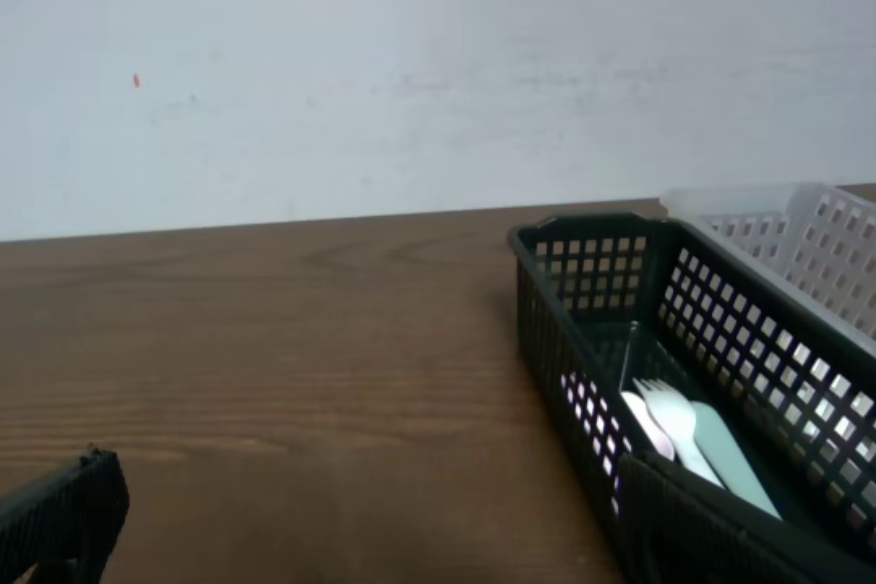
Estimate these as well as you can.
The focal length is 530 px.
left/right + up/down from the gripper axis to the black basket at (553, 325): 4.3 inches right, then 3.0 inches down
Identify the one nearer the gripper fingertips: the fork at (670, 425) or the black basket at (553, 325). The black basket
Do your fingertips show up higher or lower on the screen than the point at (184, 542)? Higher
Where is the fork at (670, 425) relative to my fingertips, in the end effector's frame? 7.2 inches right, then 5.3 inches down, then 6.8 inches forward
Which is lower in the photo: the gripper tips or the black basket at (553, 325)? The gripper tips
